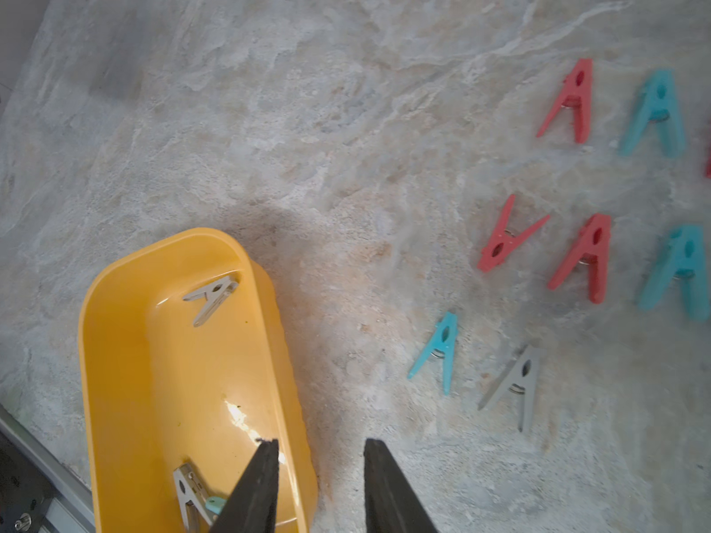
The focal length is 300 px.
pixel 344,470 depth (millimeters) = 233
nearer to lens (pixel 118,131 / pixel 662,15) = pixel 662,15
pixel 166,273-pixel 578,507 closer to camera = pixel 578,507
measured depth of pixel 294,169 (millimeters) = 285
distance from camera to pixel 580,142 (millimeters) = 243
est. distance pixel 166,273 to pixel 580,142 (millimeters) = 348
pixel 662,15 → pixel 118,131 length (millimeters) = 513
